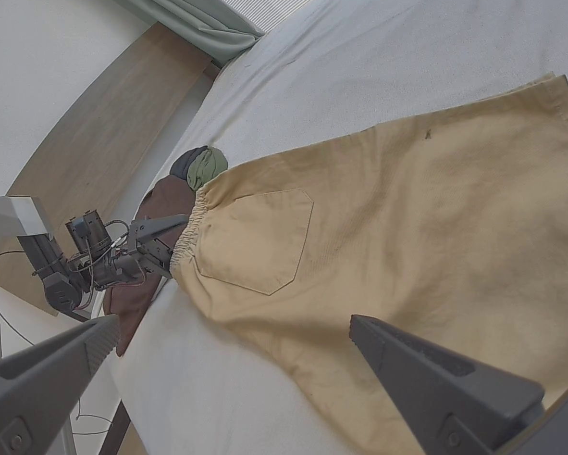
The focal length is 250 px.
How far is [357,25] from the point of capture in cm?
41.9

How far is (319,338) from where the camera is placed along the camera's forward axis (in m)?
0.20

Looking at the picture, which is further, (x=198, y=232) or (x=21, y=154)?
(x=21, y=154)

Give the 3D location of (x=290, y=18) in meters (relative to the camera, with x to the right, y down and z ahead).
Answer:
(0.066, -0.892, 0.865)

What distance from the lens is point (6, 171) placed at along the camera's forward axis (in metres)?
0.55

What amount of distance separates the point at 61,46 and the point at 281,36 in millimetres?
1014

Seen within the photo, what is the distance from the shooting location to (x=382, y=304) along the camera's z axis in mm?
175

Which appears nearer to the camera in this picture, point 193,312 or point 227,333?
point 227,333

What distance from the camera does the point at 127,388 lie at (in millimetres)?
356

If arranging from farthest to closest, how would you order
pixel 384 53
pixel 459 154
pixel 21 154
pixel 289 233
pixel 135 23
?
1. pixel 135 23
2. pixel 21 154
3. pixel 384 53
4. pixel 289 233
5. pixel 459 154

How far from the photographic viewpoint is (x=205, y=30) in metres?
0.95

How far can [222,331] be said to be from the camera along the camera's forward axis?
11.36 inches

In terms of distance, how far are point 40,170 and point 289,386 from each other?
1.05 m

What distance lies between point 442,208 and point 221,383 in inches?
10.50

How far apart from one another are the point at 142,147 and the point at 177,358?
93.0cm

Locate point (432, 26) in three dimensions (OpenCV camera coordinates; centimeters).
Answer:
(22.9, -27.1, 26.8)

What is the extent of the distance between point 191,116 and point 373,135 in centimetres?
113.5

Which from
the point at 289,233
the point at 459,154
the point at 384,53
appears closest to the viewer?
the point at 459,154

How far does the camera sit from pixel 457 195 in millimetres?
171

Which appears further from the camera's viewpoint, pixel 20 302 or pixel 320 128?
pixel 20 302

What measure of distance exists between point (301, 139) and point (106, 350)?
35.5 centimetres

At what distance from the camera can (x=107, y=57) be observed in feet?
2.69

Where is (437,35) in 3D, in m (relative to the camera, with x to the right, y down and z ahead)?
(0.222, -0.244, 0.257)
